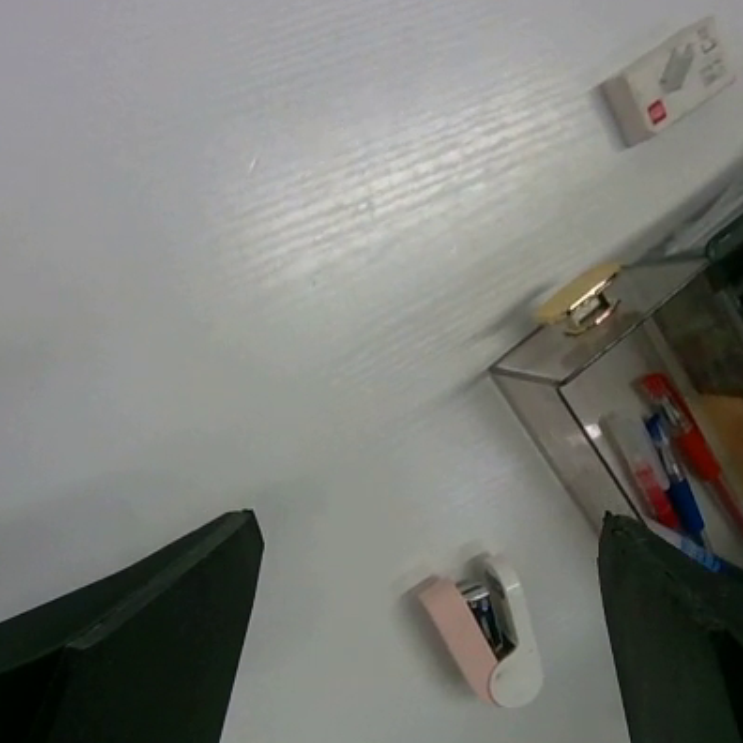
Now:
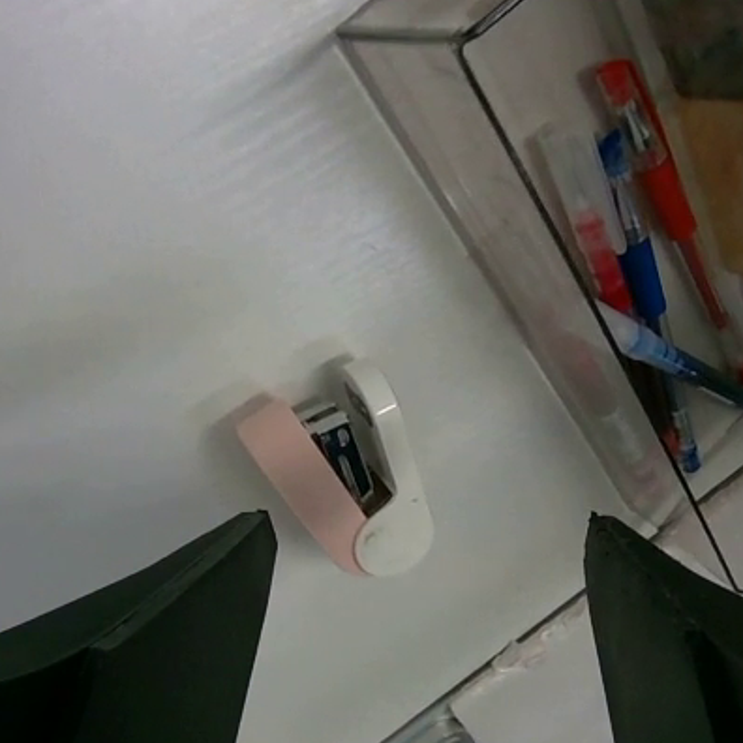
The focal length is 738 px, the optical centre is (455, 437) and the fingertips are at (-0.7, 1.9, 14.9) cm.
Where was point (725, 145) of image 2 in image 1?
[730, 421]
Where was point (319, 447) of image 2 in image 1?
[471, 610]
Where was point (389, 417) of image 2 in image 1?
[514, 592]
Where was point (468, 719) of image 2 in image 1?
out of view
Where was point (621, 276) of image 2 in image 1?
[669, 504]
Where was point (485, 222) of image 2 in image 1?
[573, 469]
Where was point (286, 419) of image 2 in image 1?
[450, 590]
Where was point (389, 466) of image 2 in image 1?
[514, 626]
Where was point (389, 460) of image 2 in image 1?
[514, 622]
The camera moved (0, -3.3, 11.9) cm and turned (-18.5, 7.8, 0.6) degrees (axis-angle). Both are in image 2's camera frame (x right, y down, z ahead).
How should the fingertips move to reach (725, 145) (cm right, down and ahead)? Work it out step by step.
In image 1: (730, 421)
Lens distortion: small
Without the rotation = (730, 421) rotated by (18.5, -7.8, -0.6) degrees = (631, 175)
Disparity in x = 631 − 725 = -94 px
Pixels from centre = 631 − 455 = 176 px
Depth = (focal length × move right − pixels from centre × move ahead) ÷ disparity = (738 × 0 − 176 × 11.9) ÷ (-94) = (0 − 2094.4) ÷ (-94) = -2094.4 ÷ (-94) = 22.3 cm
Right of the camera = (x − centre x) × depth ÷ focal length = (725 − 455) × 22.3 ÷ 738 = 8.2 cm
Down from the camera = (y − centre y) × depth ÷ focal length = (145 − 437) × 22.3 ÷ 738 = -8.8 cm
From the fingertips = (right, down, depth) − fingertips = (8.2, -8.8, 22.3) − (-0.7, 1.9, 14.9) = (8.9, -10.7, 7.4) cm
If I closed now, would that point be between the fingertips? no
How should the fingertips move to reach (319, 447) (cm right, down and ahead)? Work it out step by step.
In image 1: (471, 610)
Lens distortion: small
Without the rotation = (471, 610) rotated by (18.5, -7.8, -0.6) degrees = (371, 369)
Disparity in y = 369 − 447 = -78 px
Pixels from centre = 369 − 437 = -68 px
Depth = (focal length × move down − pixels from centre × move ahead) ÷ disparity = (738 × (-3.3) − (-68) × 11.9) ÷ (-78) = (-2435.4 − (-809.2)) ÷ (-78) = -1626.2 ÷ (-78) = 20.8 cm
Right of the camera = (x − centre x) × depth ÷ focal length = (319 − 455) × 20.8 ÷ 738 = -3.8 cm
Down from the camera = (y − centre y) × depth ÷ focal length = (447 − 437) × 20.8 ÷ 738 = 0.3 cm
From the fingertips = (right, down, depth) − fingertips = (-3.8, 0.3, 20.8) − (-0.7, 1.9, 14.9) = (-3.1, -1.6, 5.9) cm
If I closed now, would that point be between the fingertips? no
